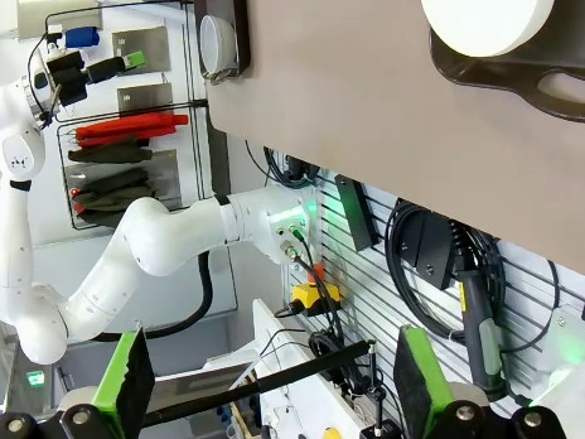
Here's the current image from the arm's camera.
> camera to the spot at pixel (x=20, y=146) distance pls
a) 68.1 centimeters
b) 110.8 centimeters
a
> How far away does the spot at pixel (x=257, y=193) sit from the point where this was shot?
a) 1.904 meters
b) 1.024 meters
b
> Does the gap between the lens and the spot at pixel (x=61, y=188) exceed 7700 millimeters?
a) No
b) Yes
a
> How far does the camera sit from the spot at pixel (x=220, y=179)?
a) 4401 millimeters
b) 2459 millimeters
a
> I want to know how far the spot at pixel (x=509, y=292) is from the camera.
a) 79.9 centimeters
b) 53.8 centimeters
b
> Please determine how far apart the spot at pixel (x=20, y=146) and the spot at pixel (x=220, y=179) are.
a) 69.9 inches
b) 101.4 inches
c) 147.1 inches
c
